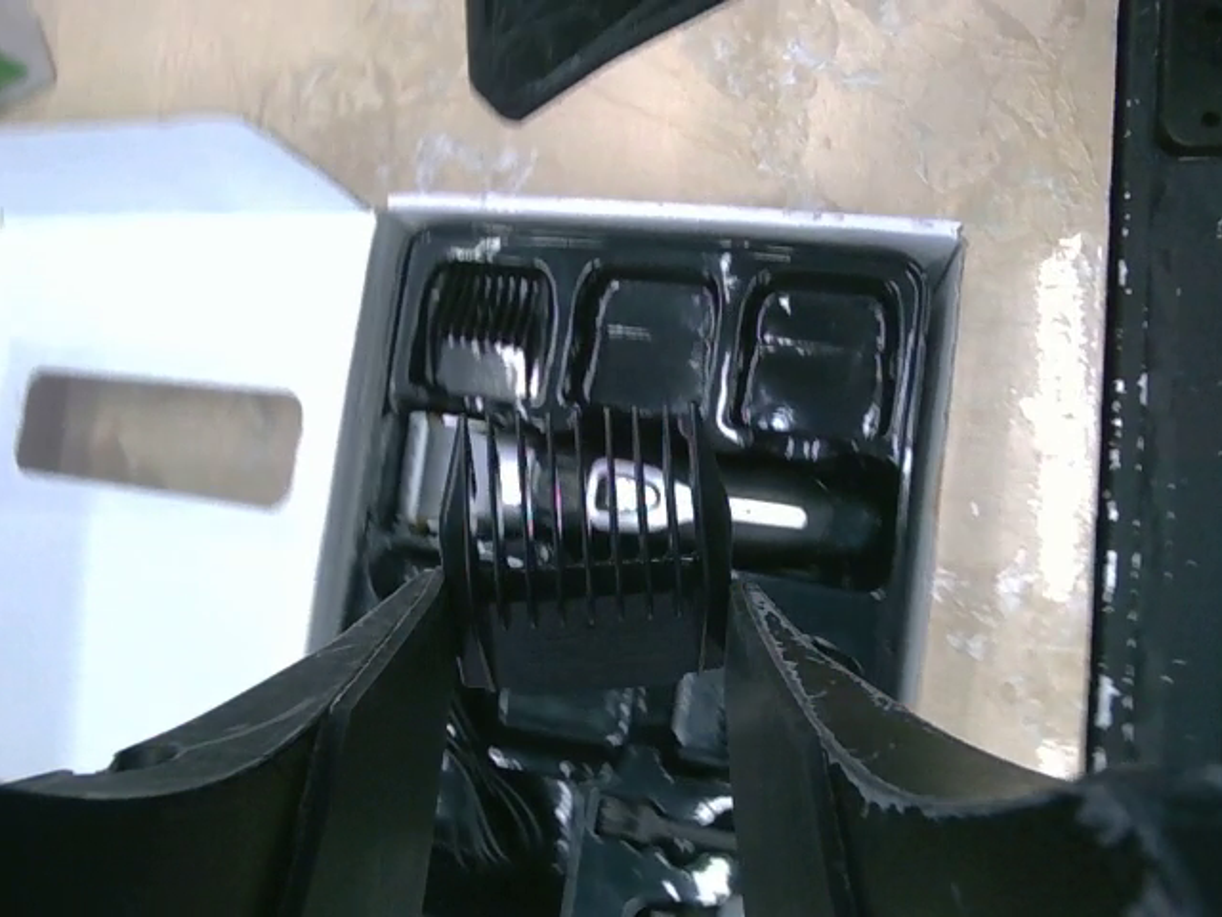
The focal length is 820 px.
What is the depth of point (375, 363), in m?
0.310
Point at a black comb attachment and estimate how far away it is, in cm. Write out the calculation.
Pixel: (585, 507)
Edges: (444, 558), (730, 540)
Size in pixels = √((730 - 444)² + (558 - 540)²) = 287 px
True size ≈ 4.7 cm
Depth = focal length · true size / size in pixels = 820 · 4.7 / 287 = 13.4 cm
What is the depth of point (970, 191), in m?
0.325
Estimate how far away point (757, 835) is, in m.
0.095
